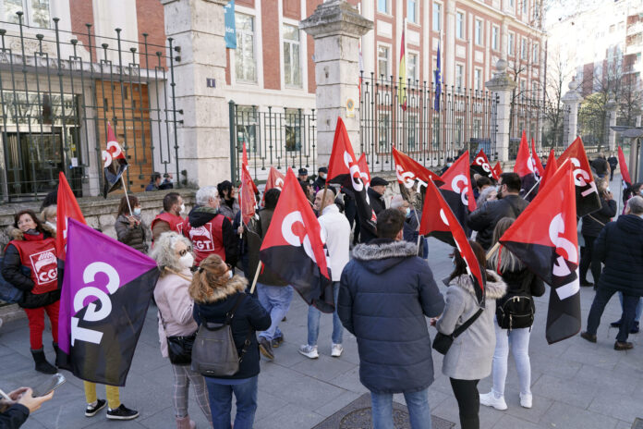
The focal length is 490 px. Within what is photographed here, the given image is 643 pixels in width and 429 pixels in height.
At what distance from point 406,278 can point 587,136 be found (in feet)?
101

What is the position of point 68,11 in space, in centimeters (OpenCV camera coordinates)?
(-815, -654, 1575)

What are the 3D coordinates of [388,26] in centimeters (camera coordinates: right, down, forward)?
(404, -1133, 2942)

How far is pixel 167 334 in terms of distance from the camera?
3.62m

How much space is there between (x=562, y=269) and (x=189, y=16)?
6.66 metres

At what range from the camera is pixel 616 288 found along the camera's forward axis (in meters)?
5.42

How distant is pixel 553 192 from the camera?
383 centimetres

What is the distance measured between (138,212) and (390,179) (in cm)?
698

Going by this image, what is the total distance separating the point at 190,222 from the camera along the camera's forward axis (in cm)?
555

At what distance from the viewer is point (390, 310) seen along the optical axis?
10.3 ft

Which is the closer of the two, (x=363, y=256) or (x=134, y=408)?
(x=363, y=256)

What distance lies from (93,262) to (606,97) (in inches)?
1288

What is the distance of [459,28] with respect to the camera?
36.6 m

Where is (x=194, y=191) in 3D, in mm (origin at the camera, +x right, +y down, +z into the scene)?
(-2112, -376, 8117)

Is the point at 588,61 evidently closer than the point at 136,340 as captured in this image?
No

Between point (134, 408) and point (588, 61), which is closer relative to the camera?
point (134, 408)

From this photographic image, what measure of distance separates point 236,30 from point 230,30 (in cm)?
266

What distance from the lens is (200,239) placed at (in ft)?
18.3

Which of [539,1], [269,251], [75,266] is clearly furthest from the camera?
[539,1]

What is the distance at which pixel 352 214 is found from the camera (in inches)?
408

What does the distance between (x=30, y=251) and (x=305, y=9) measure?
22.2m

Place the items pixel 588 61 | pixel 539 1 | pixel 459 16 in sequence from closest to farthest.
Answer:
pixel 539 1
pixel 459 16
pixel 588 61

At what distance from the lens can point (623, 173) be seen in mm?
9188
